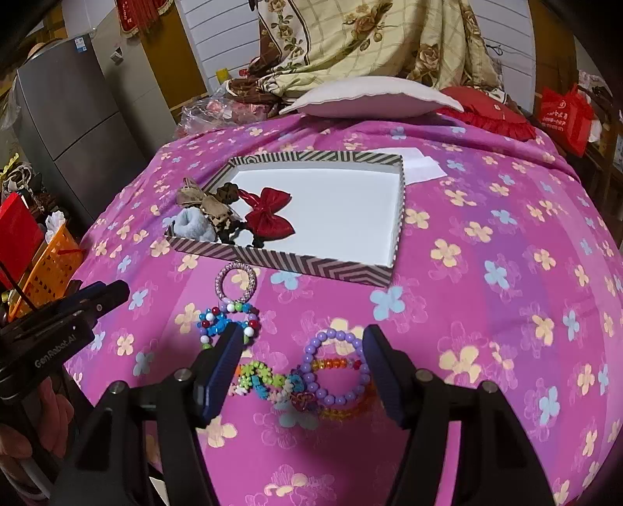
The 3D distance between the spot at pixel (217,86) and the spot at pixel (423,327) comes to 143.6 cm.
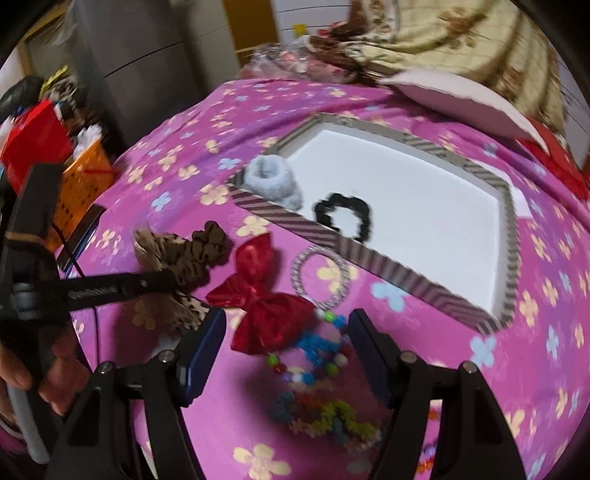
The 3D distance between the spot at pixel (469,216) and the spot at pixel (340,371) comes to 24.4 cm.
